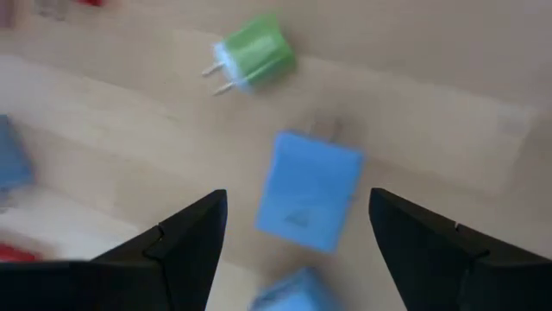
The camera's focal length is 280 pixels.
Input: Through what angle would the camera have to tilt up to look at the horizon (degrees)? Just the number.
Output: 74
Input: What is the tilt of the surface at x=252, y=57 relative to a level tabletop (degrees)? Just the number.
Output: 16
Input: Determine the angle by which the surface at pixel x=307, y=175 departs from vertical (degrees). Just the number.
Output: 86
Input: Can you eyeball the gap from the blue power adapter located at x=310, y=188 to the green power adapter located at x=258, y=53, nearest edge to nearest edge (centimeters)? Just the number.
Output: 2.8
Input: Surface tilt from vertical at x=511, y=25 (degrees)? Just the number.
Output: 90
